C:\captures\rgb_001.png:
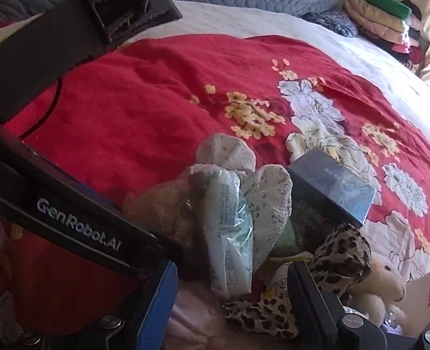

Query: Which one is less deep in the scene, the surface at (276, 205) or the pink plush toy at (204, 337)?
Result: pink plush toy at (204, 337)
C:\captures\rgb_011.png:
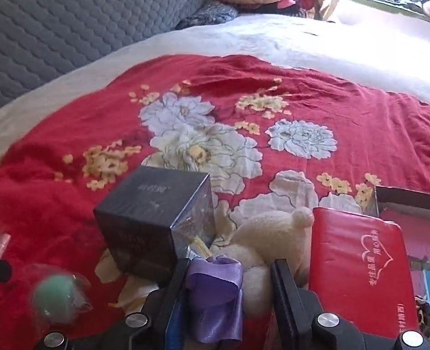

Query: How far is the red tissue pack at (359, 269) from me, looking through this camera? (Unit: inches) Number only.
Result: 5.0
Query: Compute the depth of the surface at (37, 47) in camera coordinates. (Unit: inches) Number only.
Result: 24.6
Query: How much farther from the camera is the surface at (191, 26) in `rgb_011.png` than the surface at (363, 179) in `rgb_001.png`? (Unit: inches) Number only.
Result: 34.8
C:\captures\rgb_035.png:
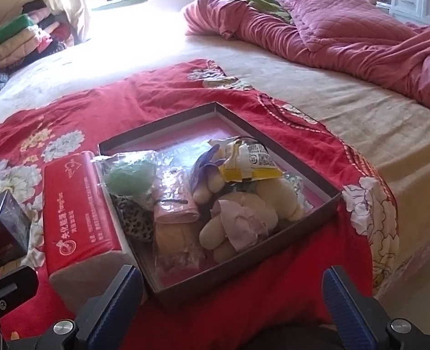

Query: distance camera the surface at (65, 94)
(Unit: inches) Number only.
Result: 31.8
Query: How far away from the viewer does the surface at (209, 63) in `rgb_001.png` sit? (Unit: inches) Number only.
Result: 15.9
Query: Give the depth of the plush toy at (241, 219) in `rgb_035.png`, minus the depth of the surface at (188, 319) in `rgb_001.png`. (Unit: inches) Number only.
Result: 4.6
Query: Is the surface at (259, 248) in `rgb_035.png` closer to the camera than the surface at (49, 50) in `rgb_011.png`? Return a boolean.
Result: True
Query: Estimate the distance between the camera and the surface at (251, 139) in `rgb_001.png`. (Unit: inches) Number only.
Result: 12.7
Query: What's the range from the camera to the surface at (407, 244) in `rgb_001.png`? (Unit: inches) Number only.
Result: 10.7
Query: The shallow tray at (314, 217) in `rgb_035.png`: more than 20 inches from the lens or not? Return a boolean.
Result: False
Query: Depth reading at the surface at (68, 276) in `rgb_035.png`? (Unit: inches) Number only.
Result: 7.6
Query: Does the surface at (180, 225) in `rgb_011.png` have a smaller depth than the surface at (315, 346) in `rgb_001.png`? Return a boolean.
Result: False
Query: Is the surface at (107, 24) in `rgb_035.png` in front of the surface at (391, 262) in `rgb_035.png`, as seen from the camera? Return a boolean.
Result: False
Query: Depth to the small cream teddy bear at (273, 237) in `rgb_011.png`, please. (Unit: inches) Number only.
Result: 5.0
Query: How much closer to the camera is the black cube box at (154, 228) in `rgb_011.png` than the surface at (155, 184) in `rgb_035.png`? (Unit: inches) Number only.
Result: 4.0
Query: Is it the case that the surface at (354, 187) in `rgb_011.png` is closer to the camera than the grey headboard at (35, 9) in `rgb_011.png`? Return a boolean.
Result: True
